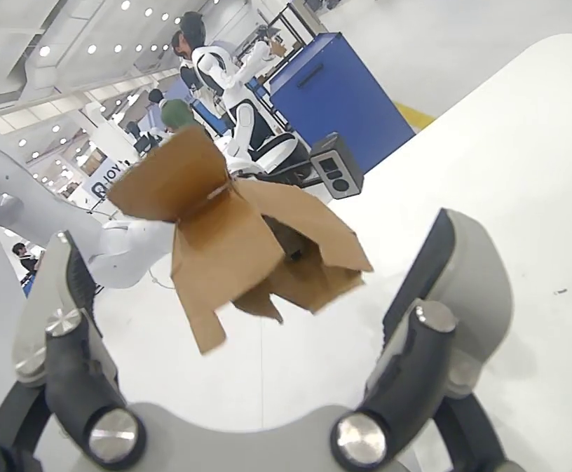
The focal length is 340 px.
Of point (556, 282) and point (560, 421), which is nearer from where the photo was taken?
point (560, 421)

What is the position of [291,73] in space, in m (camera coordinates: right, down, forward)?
(0.038, -0.723, 1.444)

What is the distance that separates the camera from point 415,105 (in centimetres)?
231.4

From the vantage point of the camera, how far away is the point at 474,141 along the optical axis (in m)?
0.628

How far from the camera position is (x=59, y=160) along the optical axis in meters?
5.299

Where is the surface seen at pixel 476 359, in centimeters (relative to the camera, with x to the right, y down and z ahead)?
(4.4, 2.8, 8.7)

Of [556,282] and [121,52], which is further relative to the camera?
[121,52]

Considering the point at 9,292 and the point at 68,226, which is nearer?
the point at 9,292

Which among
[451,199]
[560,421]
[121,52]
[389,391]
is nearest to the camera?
[389,391]

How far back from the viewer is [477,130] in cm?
64.4

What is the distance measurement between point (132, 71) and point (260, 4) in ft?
8.941

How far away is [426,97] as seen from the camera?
2.295 metres

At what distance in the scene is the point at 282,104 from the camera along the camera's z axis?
4.773 ft

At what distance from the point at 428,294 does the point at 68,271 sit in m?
0.097

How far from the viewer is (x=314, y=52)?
1.417 m

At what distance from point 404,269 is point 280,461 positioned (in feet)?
1.661

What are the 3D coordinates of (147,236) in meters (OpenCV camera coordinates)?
(-0.214, -0.002, 0.511)

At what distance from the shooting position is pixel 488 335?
0.282 feet

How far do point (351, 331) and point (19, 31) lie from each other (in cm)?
610.0

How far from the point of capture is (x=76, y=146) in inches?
219.31

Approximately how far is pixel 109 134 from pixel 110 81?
1523mm

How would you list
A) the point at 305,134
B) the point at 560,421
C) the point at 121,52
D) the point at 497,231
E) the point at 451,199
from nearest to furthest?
the point at 560,421 < the point at 497,231 < the point at 451,199 < the point at 305,134 < the point at 121,52

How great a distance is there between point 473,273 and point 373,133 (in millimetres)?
1554
